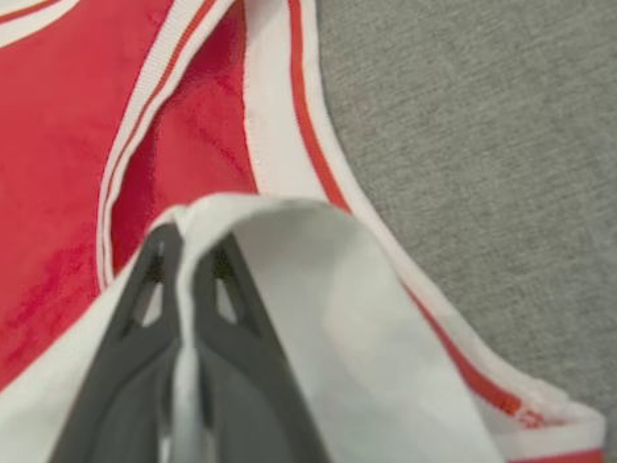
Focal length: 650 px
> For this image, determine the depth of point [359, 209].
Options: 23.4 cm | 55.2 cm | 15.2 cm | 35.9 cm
15.2 cm
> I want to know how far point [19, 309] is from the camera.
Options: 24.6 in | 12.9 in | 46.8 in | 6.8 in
6.8 in
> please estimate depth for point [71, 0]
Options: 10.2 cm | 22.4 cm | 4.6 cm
22.4 cm
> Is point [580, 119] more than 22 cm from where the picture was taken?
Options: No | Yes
No
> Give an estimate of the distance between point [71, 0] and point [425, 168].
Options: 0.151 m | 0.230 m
0.151 m
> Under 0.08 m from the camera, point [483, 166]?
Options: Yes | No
No
